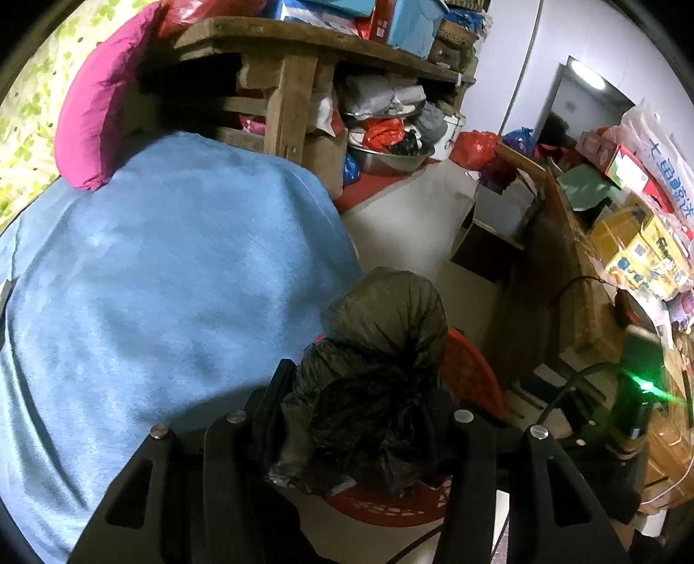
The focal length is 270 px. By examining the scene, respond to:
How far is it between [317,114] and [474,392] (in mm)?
764

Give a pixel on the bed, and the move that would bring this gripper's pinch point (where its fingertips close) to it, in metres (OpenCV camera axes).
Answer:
(151, 282), offset (-0.187, -0.050, 0.076)

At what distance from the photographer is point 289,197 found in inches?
11.48

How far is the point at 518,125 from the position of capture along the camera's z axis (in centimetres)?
152.3

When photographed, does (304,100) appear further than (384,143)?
No

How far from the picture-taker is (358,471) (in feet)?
0.251

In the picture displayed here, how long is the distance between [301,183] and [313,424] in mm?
314

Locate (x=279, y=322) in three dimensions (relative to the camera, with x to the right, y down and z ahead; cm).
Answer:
(-6.0, 2.2, 23.6)

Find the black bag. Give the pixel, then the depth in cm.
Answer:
(374,381), 8.7 cm

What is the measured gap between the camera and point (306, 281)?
26.5cm

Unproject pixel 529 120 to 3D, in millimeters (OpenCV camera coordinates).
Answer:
(1524, -1474, 1450)

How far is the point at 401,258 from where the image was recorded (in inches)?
36.27

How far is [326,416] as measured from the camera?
78 millimetres

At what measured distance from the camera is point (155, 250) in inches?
8.98

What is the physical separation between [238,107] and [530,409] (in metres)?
0.971

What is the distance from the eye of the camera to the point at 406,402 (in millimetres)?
87

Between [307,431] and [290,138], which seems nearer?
[307,431]

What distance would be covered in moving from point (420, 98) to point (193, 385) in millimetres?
1336

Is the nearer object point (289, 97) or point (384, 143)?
point (289, 97)
